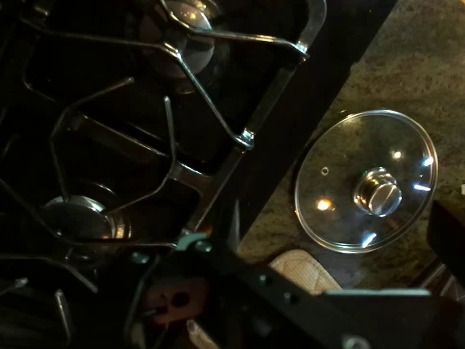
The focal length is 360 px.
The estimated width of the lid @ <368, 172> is 19.4 centimeters.
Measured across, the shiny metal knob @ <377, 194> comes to 5.3 centimeters.
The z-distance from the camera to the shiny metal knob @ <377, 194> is 40.8 centimeters.
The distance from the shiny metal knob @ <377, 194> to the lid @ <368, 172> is 3.7 centimeters.
